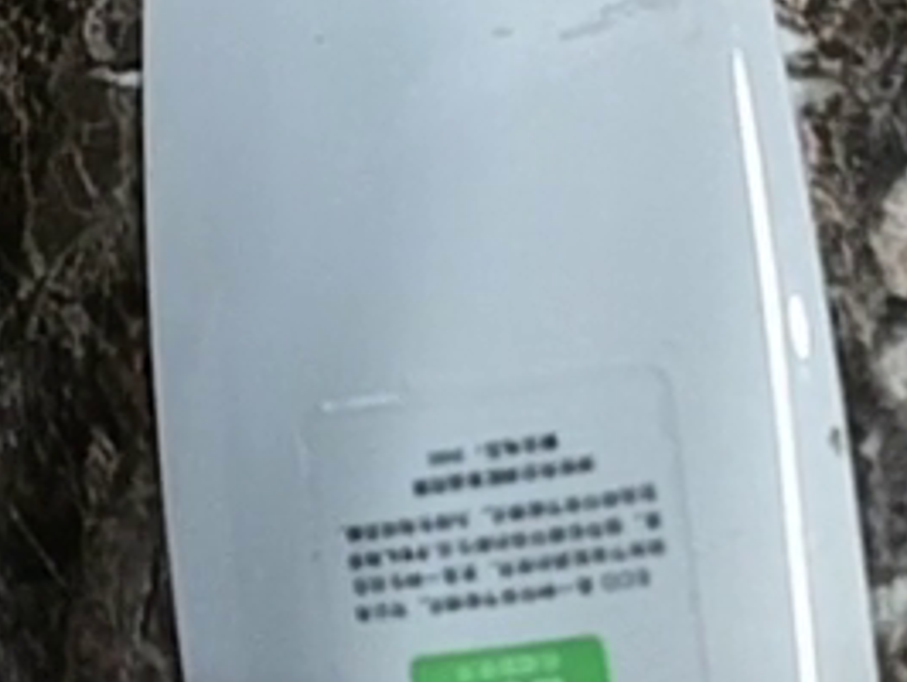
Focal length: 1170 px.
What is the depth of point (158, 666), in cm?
10.3
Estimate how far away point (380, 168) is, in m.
0.091
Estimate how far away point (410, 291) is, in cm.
8.9
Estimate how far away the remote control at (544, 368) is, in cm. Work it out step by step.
Physical size: about 5.3 cm
Opposite edges: (159, 418), (829, 332)
Size in pixels = sqrt((829 - 159)^2 + (418 - 332)^2) = 675 px
Depth = focal length * physical size / size in pixels = 1170 * 5.3 / 675 = 9.2 cm
